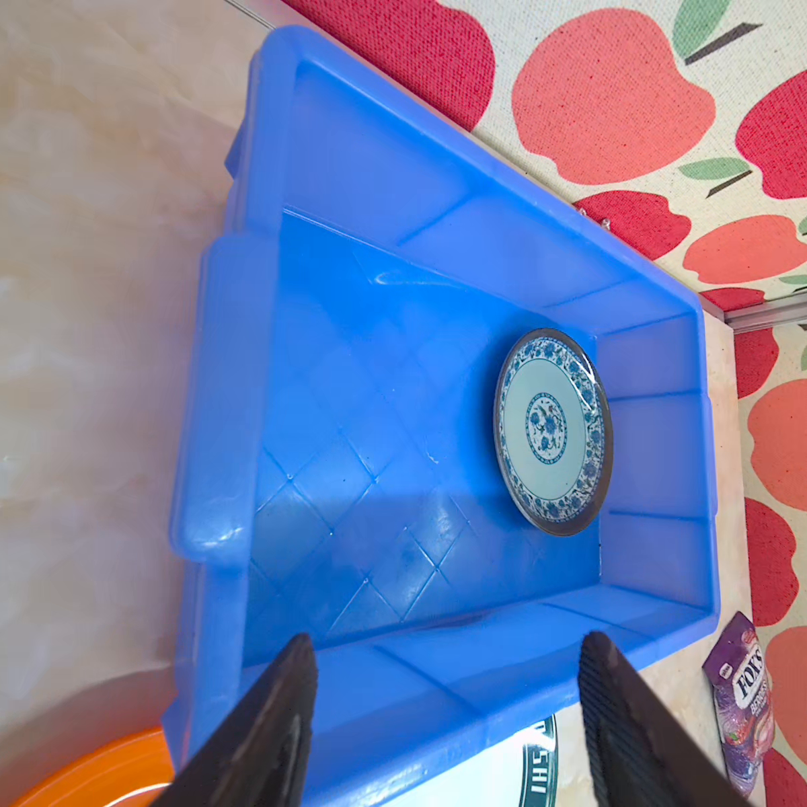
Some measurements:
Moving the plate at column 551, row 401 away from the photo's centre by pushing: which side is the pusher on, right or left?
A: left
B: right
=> A: left
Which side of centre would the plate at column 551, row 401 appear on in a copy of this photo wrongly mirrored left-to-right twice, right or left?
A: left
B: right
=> B: right
